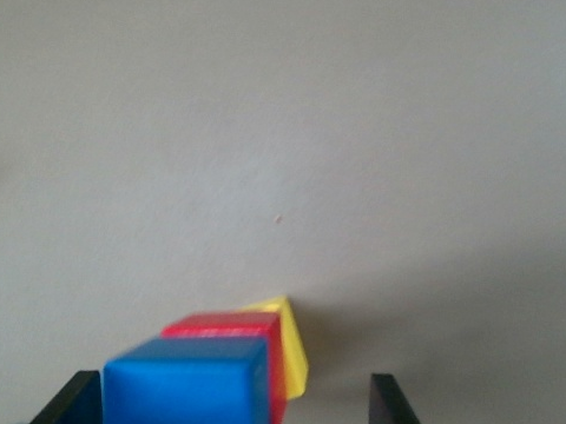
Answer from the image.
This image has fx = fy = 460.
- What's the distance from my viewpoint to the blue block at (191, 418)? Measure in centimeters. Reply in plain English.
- As far as I can tell, the blue block at (191, 418) is 13.7 centimeters from the camera.
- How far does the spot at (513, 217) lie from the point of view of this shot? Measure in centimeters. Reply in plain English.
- The spot at (513, 217) lies at roughly 28.2 centimeters from the camera.
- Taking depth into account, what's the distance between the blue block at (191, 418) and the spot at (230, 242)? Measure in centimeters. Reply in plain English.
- The straight-line distance between the blue block at (191, 418) and the spot at (230, 242) is 16.8 centimeters.
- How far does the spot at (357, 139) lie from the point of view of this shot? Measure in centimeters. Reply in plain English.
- Looking through the camera, the spot at (357, 139) is about 29.5 centimeters away.
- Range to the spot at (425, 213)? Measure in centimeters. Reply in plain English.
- As far as I can tell, the spot at (425, 213) is 28.7 centimeters from the camera.
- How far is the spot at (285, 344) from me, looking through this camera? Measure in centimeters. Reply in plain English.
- From the lens, the spot at (285, 344) is about 24.1 centimeters away.
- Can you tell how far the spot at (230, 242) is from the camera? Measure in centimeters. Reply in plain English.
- The spot at (230, 242) is at a depth of 29.9 centimeters.
